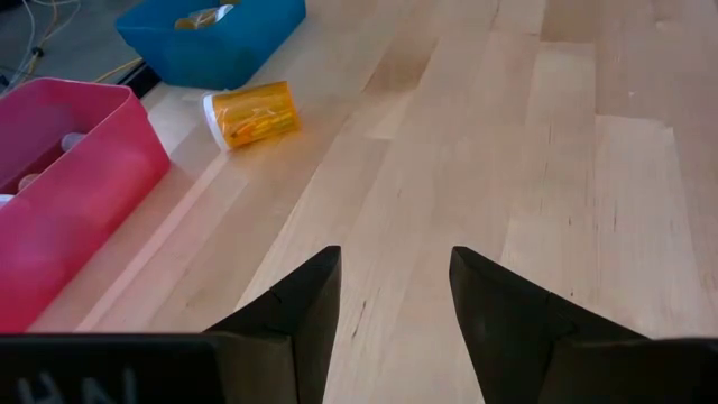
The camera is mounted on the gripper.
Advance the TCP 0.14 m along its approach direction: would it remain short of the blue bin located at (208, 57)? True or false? True
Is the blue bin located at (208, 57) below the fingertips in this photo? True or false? False.
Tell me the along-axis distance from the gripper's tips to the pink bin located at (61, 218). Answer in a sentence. The fingertips would come level with the pink bin located at (61, 218) after a forward move of 119 mm.
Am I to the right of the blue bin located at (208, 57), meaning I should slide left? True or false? True
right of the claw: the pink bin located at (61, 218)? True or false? False
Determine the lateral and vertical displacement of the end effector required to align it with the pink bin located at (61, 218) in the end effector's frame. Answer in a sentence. To center the pink bin located at (61, 218) on the tool axis, the gripper moves 206 mm to the left and 31 mm down.
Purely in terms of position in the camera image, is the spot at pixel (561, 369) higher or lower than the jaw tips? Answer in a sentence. The spot at pixel (561, 369) is lower in the camera image.
